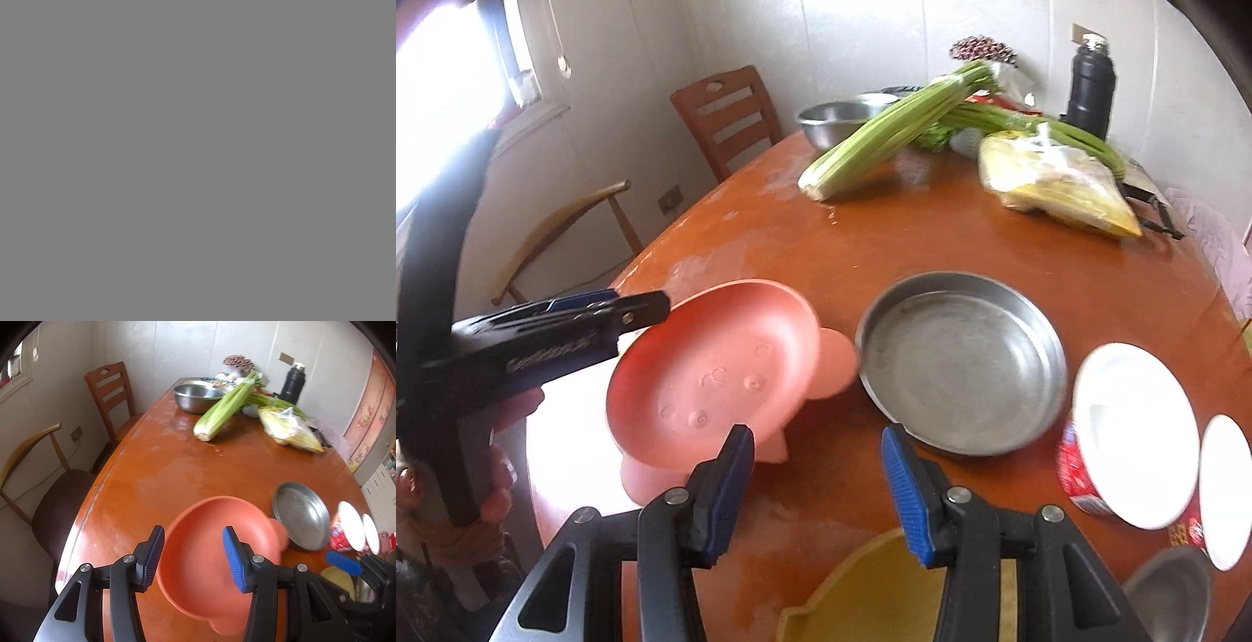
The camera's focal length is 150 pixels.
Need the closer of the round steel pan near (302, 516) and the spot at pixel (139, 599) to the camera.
The spot at pixel (139, 599).
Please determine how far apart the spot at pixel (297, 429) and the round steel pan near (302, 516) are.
0.260 m.
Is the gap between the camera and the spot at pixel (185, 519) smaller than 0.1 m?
No.
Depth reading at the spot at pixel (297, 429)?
0.339 m.
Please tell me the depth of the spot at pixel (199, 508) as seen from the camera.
0.189 m.
